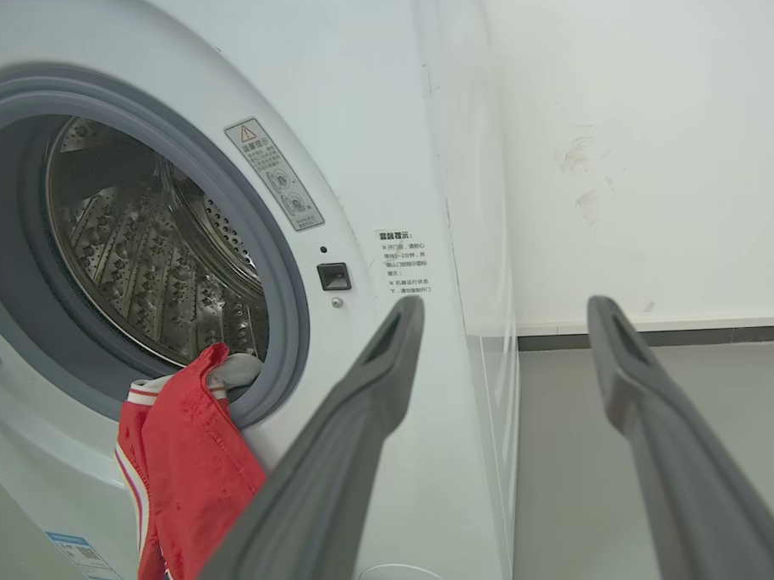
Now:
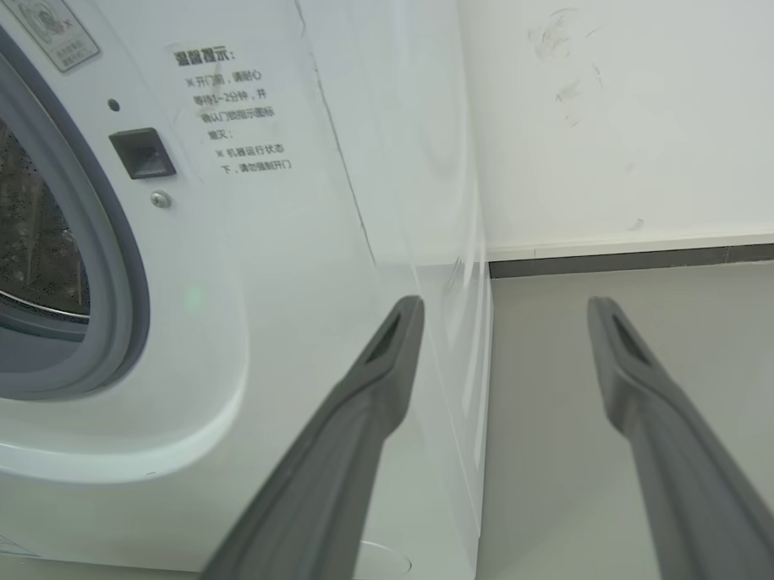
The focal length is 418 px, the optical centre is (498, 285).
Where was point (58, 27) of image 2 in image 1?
[302, 208]
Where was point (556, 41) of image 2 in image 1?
[577, 160]
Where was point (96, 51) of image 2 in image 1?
[321, 221]
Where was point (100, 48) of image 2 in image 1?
[324, 220]
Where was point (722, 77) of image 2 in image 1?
[716, 188]
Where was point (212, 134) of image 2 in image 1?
[389, 272]
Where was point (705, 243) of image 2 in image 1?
[710, 324]
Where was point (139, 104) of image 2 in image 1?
[340, 250]
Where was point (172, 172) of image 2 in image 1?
[349, 288]
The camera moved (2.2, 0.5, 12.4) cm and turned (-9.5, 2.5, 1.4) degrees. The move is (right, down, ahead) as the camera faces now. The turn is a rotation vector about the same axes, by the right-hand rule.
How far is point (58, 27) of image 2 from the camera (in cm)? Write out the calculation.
In image 1: (302, 208)
Lens distortion: too large to triangulate
Estimated depth ≈ 15.7 cm
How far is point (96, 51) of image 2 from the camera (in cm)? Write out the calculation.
In image 1: (321, 221)
Lens distortion: too large to triangulate
Estimated depth ≈ 16.2 cm
